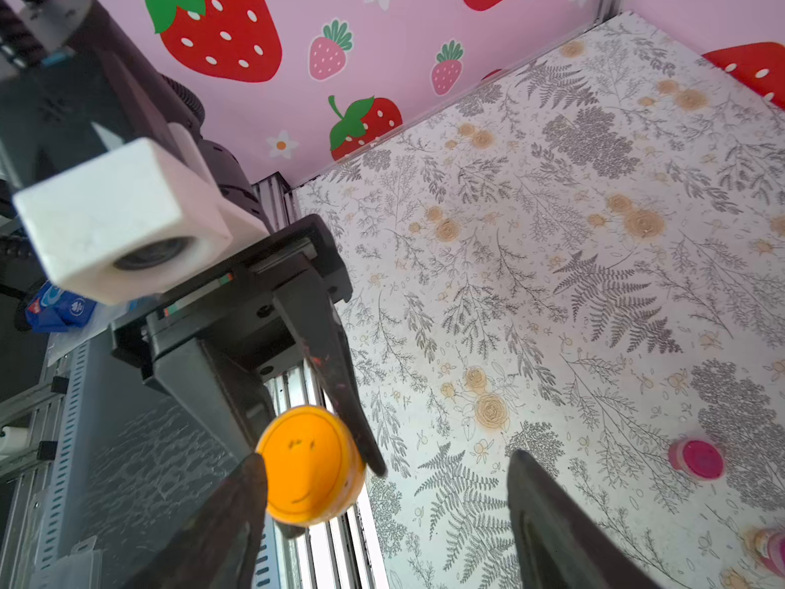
Operator: To drag the pink jar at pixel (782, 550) away from the orange lid, should I pull it rightward in the picture?
Robot: yes
Operator: If objects are stored in an array ordered by image column, with index 0 at the left, which gets the last index: the pink jar or the orange lid?
Robot: the pink jar
Operator: In 'the orange lid is ___ the camera than the pink jar', which phrase, farther from or closer to, would make the sentence wrong?
Robot: farther from
Operator: Suppose a robot must pull the pink-lidded pot at pixel (695, 456), not push it, so it ends up further off-centre in the image. Which side of the pink-lidded pot at pixel (695, 456) should the gripper hold, right or left?
Robot: right
Operator: With only the camera's flash as light, would the pink jar receive less flash light than the orange lid?
Robot: yes
Operator: Before grasping, the arm should get the pink-lidded pot at pixel (695, 456) into the image centre. Should the camera yaw left or right?
Robot: right
